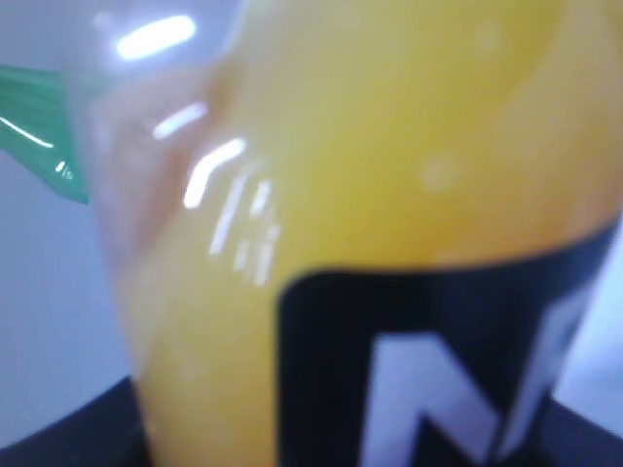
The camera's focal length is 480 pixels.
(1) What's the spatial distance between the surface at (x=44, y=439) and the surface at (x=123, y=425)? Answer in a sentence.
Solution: Taking depth into account, the surface at (x=44, y=439) and the surface at (x=123, y=425) are 0.010 m apart.
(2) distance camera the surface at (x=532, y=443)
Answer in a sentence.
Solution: The surface at (x=532, y=443) appears at a camera distance of 0.067 m.
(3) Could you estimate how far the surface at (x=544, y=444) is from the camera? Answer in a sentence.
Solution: The surface at (x=544, y=444) sits 0.066 m from the camera.
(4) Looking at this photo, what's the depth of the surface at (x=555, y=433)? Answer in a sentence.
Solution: In camera coordinates, the surface at (x=555, y=433) has a depth of 0.069 m.
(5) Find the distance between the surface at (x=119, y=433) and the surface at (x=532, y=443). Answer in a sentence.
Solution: A string stretched from the surface at (x=119, y=433) to the surface at (x=532, y=443) would measure 0.058 m.
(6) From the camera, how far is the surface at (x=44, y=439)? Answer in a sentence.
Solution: The depth of the surface at (x=44, y=439) is 0.066 m.
